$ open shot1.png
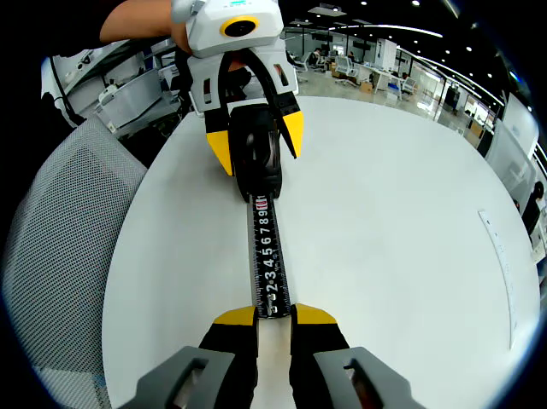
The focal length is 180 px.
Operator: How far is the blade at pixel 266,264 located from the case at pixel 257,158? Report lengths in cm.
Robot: 9.4
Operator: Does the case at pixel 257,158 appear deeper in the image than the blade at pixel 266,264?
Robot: Yes.
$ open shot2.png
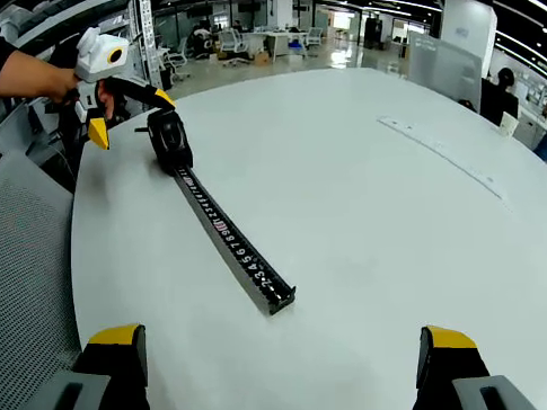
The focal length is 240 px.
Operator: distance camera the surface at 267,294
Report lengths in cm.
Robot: 17.3
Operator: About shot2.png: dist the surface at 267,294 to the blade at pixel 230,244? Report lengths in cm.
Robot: 6.0
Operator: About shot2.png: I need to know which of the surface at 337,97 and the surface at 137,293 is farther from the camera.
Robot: surface at 337,97
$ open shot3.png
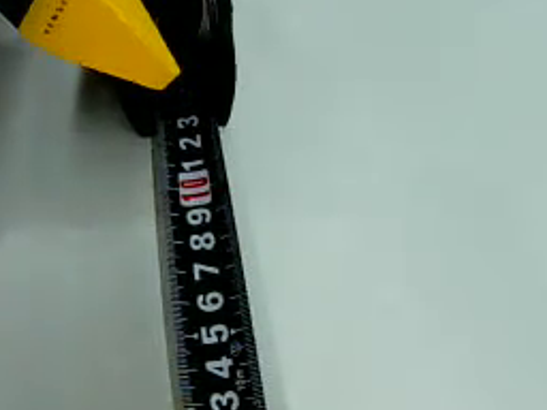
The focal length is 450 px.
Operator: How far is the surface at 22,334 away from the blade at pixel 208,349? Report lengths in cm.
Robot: 7.1
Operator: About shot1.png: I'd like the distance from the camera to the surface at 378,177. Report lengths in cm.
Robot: 19.7
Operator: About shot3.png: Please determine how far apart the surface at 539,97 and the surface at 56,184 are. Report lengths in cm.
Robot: 21.8
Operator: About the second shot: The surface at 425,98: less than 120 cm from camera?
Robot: Yes.
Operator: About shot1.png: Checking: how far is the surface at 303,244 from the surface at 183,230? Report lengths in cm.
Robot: 11.8
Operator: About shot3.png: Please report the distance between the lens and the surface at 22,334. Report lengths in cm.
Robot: 13.3
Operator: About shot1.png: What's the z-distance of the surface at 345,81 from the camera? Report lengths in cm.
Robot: 286.8
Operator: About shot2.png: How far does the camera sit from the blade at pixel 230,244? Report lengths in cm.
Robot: 21.0
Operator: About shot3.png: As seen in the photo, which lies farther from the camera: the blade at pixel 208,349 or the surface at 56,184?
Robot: surface at 56,184
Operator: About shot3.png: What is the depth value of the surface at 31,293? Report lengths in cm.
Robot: 13.9
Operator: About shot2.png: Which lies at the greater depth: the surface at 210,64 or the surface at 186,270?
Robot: surface at 210,64
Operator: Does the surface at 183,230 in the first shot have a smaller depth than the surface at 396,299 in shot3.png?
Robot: No.
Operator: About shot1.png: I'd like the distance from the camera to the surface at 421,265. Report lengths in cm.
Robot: 13.0
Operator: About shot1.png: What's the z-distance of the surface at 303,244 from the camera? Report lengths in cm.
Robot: 15.3
